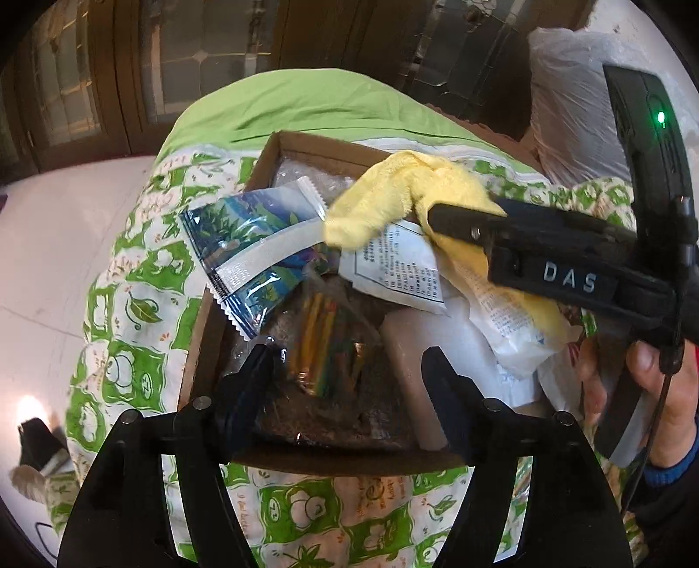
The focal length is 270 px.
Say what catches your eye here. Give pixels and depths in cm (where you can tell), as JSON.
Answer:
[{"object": "yellow plush cloth", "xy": [392, 192], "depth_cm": 16.0}, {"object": "cardboard box", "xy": [280, 143], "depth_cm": 17.4}, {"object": "blue-and-silver foil packet", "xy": [249, 248], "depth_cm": 12.0}, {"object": "white bag", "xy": [568, 87]}, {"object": "quilt", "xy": [130, 306], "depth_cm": 12.1}]

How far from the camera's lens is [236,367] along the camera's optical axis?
12.0cm

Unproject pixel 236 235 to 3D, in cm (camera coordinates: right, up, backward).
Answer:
(-5.3, 2.4, -12.1)

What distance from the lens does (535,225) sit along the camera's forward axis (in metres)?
0.087

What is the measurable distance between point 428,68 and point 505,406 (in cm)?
98.1

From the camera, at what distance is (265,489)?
4.23 inches

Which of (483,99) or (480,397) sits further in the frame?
(483,99)

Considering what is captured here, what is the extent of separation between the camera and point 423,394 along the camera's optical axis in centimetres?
12.6

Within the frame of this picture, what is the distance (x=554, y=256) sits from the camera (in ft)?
0.244

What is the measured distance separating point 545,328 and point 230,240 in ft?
0.652

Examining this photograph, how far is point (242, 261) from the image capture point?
0.116 meters

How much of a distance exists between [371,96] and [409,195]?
0.469 feet

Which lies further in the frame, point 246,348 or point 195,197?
point 195,197

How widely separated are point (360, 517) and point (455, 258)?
169 mm

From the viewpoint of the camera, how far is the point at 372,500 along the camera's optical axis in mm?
119

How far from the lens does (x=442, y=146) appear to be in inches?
9.66

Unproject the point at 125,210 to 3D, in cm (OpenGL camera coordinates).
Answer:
(-76.8, 26.1, -67.7)

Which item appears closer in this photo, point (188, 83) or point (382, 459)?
point (382, 459)
